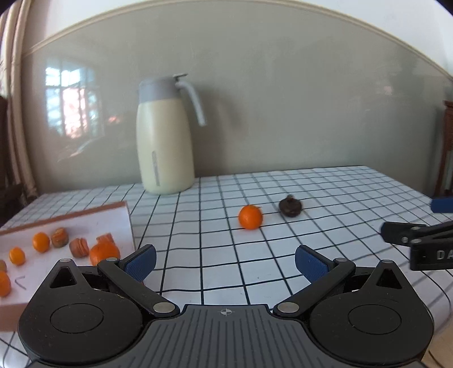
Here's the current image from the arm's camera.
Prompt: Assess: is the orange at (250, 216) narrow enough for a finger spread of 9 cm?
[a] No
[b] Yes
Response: [b] Yes

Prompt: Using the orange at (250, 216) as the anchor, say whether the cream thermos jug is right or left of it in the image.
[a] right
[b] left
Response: [b] left

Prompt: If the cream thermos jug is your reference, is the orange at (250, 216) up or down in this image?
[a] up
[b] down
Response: [b] down

